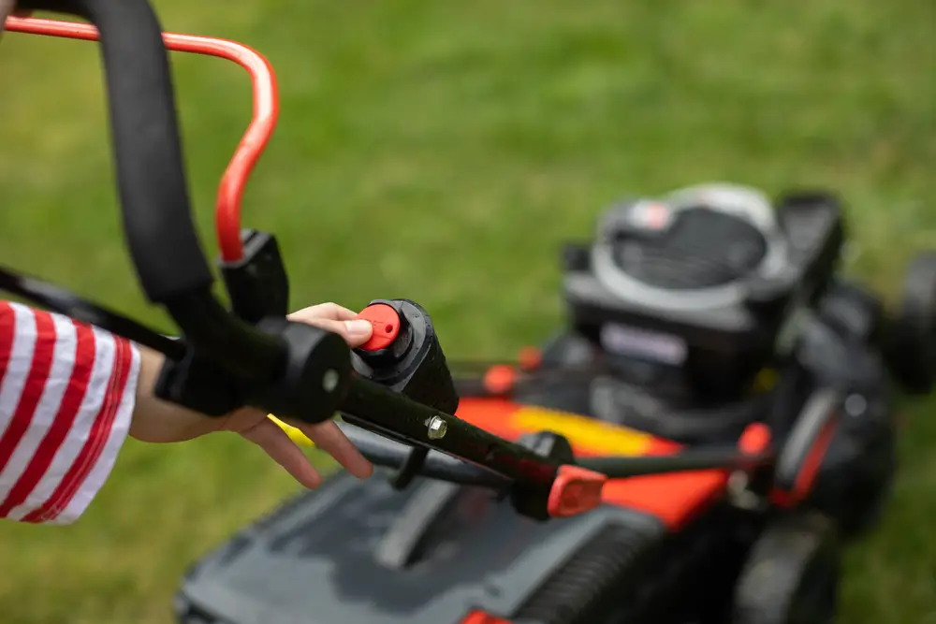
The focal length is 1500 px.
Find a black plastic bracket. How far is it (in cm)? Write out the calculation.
Location: (257, 279)
Opposite edges: (254, 230), (259, 321)
Size in the image = √((259 - 254)² + (321 - 230)²) = 91 px
Real size ≈ 5.7 cm
Distance from the camera = focal length · real size / size in the image = 1500 · 5.7 / 91 = 94.0 cm
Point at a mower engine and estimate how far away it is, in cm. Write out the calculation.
Location: (702, 284)
Opposite edges: (573, 326), (842, 241)
Size in the image = √((842 - 573)² + (326 - 241)²) = 282 px
Real size ≈ 34.7 cm
Distance from the camera = focal length · real size / size in the image = 1500 · 34.7 / 282 = 184.6 cm
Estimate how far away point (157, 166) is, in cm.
86.0
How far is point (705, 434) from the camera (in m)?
1.84
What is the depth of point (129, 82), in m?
0.88
